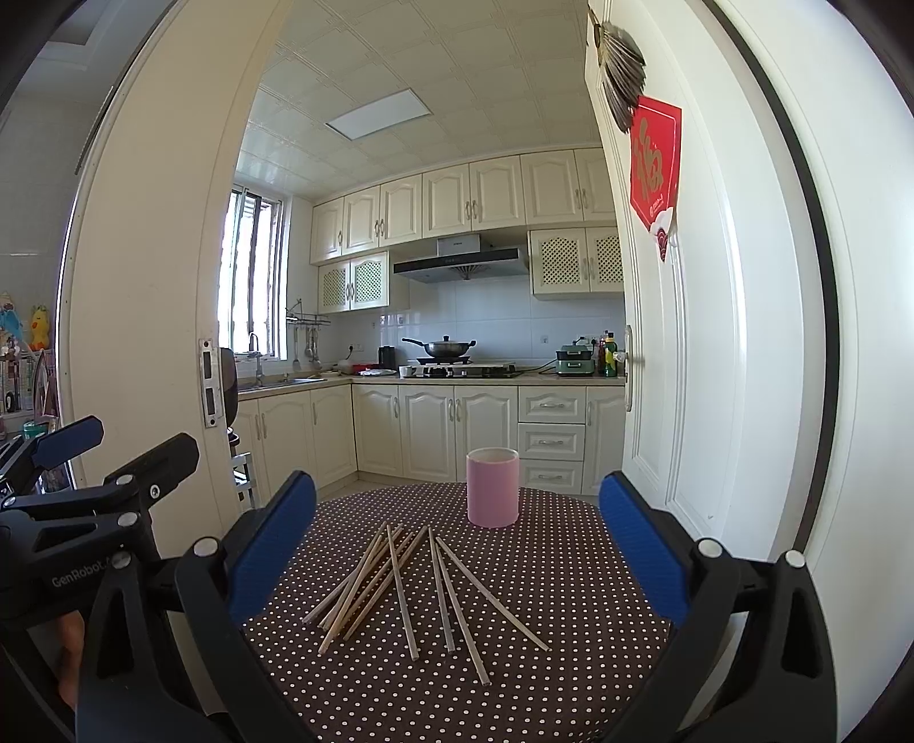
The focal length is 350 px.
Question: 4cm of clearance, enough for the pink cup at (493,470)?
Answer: nope

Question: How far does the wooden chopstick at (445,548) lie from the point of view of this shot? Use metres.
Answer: about 0.430m

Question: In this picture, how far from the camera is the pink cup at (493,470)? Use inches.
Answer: about 19.0in

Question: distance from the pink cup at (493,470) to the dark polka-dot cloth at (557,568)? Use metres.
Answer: about 0.168m

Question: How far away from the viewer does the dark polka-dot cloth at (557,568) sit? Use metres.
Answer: about 0.370m

